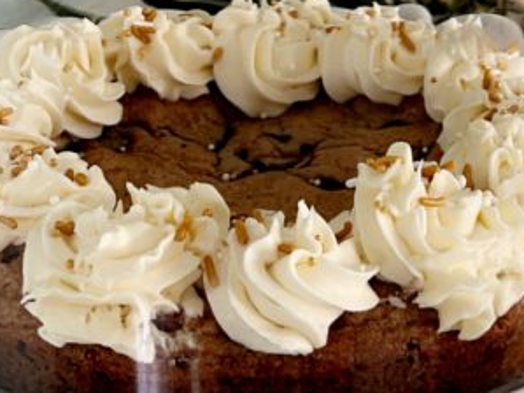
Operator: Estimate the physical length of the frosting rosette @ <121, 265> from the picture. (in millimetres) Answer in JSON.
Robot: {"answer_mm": 61}
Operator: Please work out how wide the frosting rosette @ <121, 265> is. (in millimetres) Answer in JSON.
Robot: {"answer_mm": 42}
